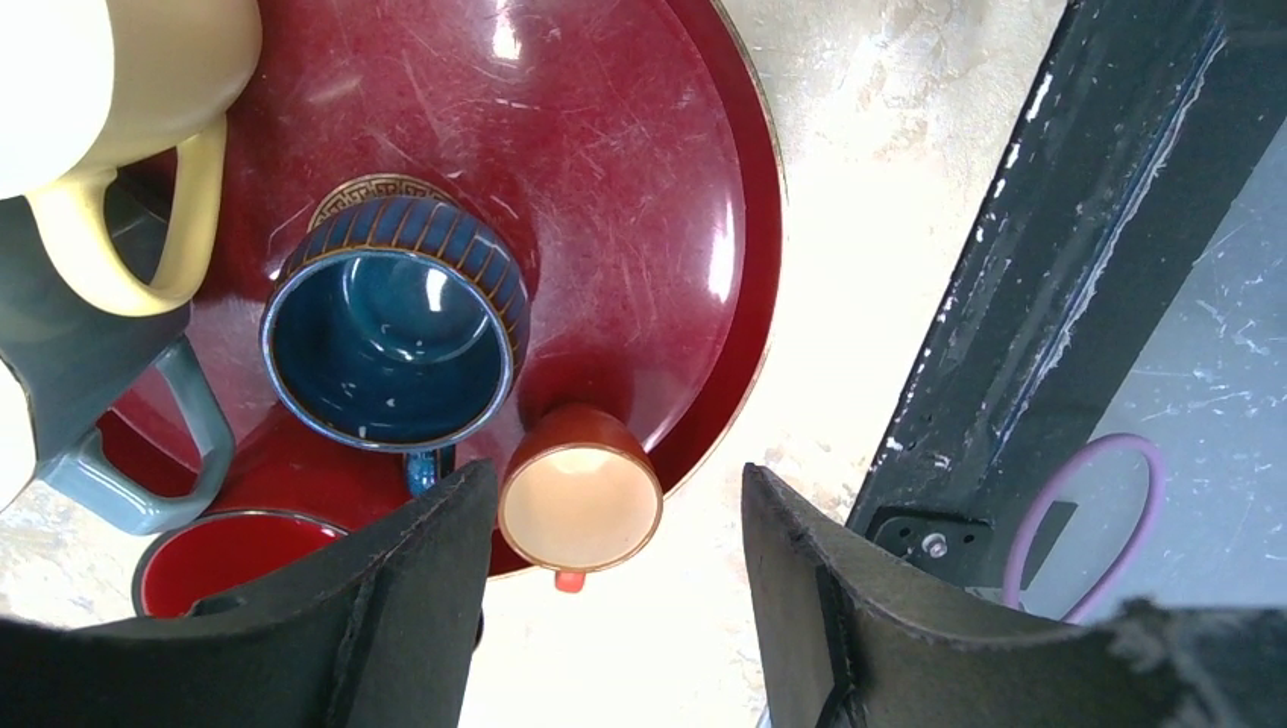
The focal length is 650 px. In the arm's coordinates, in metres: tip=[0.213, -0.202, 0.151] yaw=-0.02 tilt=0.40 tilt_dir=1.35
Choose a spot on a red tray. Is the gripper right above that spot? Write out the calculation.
Red tray: pixel (565, 109)
Spot straight below the gripper: (604, 285)
Gap right in the picture: about -0.012 m
Gap up in the picture: about 0.068 m
Picture right, in the arm's axes = (cos(yaw), sin(yaw)) = (cos(-0.02), sin(-0.02)) = (1.000, -0.020)
Picture up, in the arm's axes = (-sin(yaw), cos(yaw)) = (0.020, 1.000)
Move = gap right * picture right + gap up * picture up = -0.012 * (1.000, -0.020) + 0.068 * (0.020, 1.000) = (-0.011, 0.068) m
New position = tip + move = (0.213, -0.202) + (-0.011, 0.068) = (0.202, -0.134) m
Length of the move = sqrt((-0.011)^2 + 0.068^2) = 0.069 m
Lined up (within 0.02 m)? 0.069 >= 0.02, so no
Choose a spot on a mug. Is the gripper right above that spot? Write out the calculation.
Mug: pixel (131, 69)
Spot straight below the gripper: (604, 285)
Gap right in the picture: about -0.100 m
Gap up in the picture: about 0.083 m
Picture right, in the arm's axes = (cos(yaw), sin(yaw)) = (cos(-0.02), sin(-0.02)) = (1.000, -0.020)
Picture up, in the arm's axes = (-sin(yaw), cos(yaw)) = (0.020, 1.000)
Move = gap right * picture right + gap up * picture up = -0.100 * (1.000, -0.020) + 0.083 * (0.020, 1.000) = (-0.098, 0.085) m
New position = tip + move = (0.213, -0.202) + (-0.098, 0.085) = (0.115, -0.117) m
Length of the move = sqrt((-0.098)^2 + 0.085^2) = 0.130 m
Lined up (within 0.02 m)? 0.130 >= 0.02, so no
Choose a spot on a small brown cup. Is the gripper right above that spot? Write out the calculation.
Small brown cup: pixel (578, 514)
Spot straight below the gripper: (604, 285)
Gap right in the picture: about -0.012 m
Gap up in the picture: about -0.077 m
Picture right, in the arm's axes = (cos(yaw), sin(yaw)) = (cos(-0.02), sin(-0.02)) = (1.000, -0.020)
Picture up, in the arm's axes = (-sin(yaw), cos(yaw)) = (0.020, 1.000)
Move = gap right * picture right + gap up * picture up = -0.012 * (1.000, -0.020) + (-0.077) * (0.020, 1.000) = (-0.014, -0.077) m
New position = tip + move = (0.213, -0.202) + (-0.014, -0.077) = (0.199, -0.279) m
Length of the move = sqrt((-0.014)^2 + (-0.077)^2) = 0.078 m
Lined up (within 0.02 m)? 0.078 >= 0.02, so no
